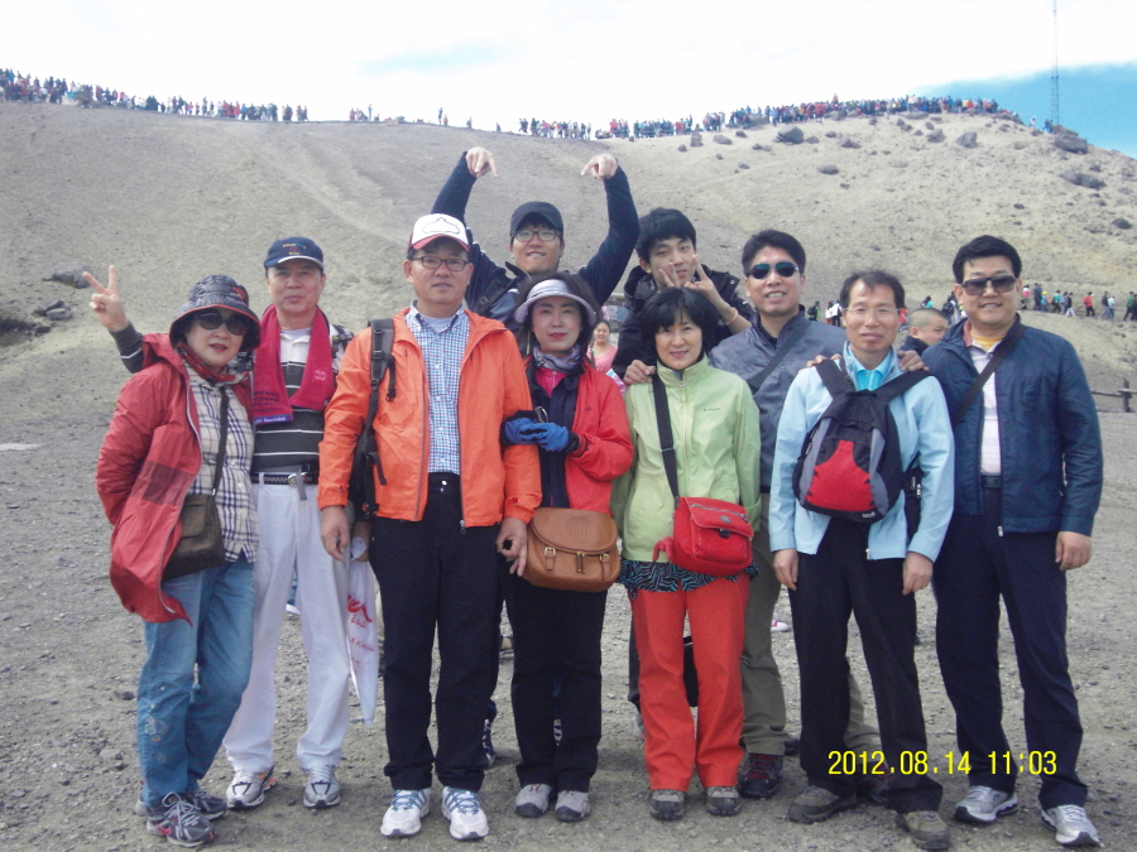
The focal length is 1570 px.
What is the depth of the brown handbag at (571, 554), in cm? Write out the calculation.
Edges: (527, 549), (619, 550)
Physical size parallel to the image plane ≈ 26.0 cm
Size in pixels = √((619 − 527)² + (550 − 549)²) = 92 px
Depth = focal length × physical size ÷ size in pixels = 1570 × 26.0 ÷ 92 = 443.7 cm
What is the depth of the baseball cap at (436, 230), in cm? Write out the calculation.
Edges: (410, 240), (469, 243)
Physical size parallel to the image plane ≈ 16.8 cm
Size in pixels = √((469 − 410)² + (243 − 240)²) = 59 px
Depth = focal length × physical size ÷ size in pixels = 1570 × 16.8 ÷ 59 = 447.1 cm
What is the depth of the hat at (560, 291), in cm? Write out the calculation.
Edges: (514, 311), (596, 316)
Physical size parallel to the image plane ≈ 24.2 cm
Size in pixels = √((596 − 514)² + (316 − 311)²) = 82 px
Depth = focal length × physical size ÷ size in pixels = 1570 × 24.2 ÷ 82 = 463.3 cm
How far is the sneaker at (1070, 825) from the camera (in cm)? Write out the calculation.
Edges: (1041, 811), (1099, 845)
Physical size parallel to the image plane ≈ 19.3 cm
Size in pixels = √((1099 − 1041)² + (845 − 811)²) = 67 px
Depth = focal length × physical size ÷ size in pixels = 1570 × 19.3 ÷ 67 = 452.3 cm
